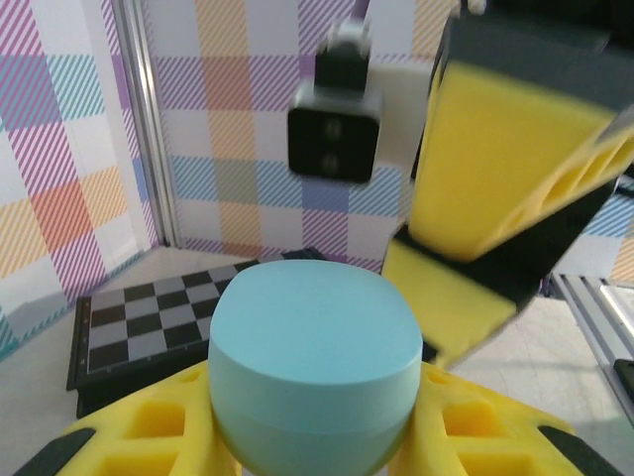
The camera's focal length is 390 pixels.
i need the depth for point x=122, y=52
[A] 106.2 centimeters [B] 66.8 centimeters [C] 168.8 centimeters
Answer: B
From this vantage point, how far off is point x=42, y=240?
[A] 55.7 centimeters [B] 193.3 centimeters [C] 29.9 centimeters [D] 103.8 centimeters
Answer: A
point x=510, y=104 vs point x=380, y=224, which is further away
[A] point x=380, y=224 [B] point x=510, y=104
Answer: A
